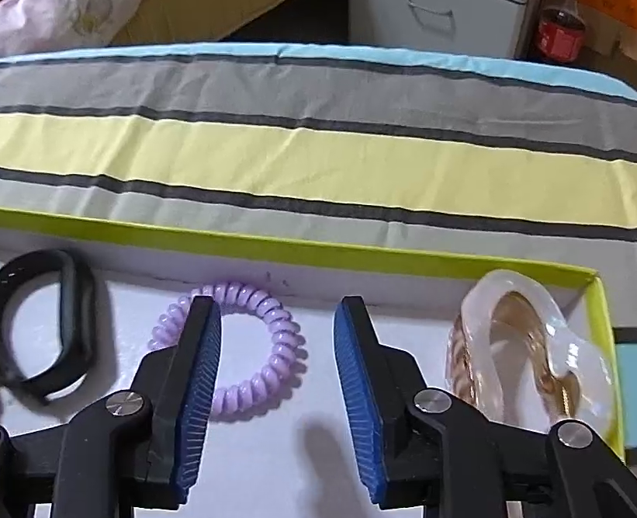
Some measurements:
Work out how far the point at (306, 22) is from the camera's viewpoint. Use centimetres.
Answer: Around 99.6 cm.
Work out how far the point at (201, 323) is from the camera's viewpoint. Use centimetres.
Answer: Around 10.6 cm.
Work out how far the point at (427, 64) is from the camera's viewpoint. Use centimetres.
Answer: Around 26.1 cm.
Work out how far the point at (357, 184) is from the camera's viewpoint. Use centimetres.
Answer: Around 21.6 cm.
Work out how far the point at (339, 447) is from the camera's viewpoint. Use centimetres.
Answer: Around 15.3 cm.
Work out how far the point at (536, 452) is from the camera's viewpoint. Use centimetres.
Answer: Around 7.5 cm.
